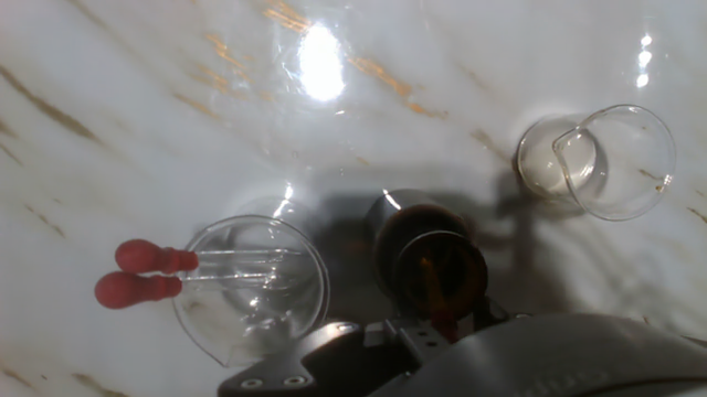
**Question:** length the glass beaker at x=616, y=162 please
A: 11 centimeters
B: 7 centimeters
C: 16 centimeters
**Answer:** A: 11 centimeters

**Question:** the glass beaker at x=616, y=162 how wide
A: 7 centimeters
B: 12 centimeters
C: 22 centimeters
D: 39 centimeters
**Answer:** A: 7 centimeters

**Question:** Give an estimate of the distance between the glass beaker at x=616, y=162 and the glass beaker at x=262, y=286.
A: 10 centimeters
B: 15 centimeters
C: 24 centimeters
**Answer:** C: 24 centimeters

